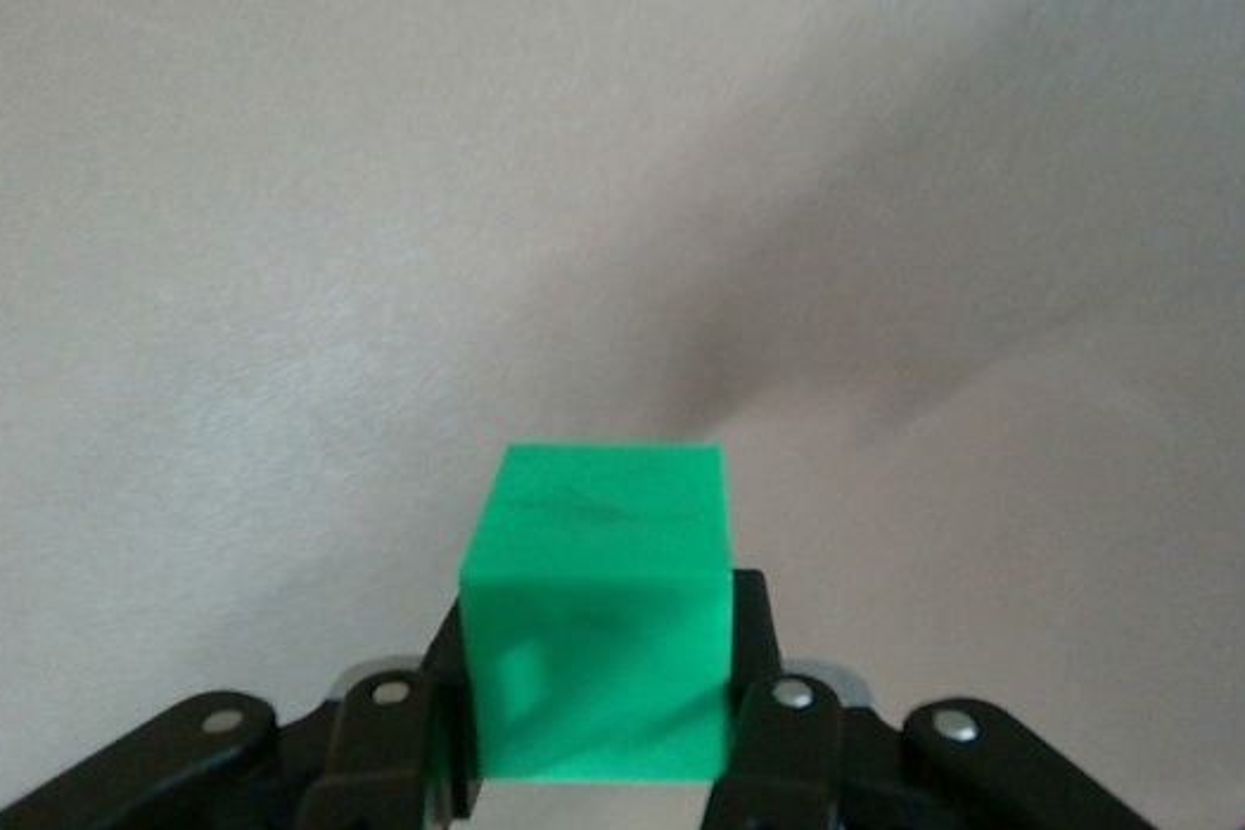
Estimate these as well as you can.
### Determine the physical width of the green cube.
3.4 cm

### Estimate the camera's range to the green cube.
11.4 cm

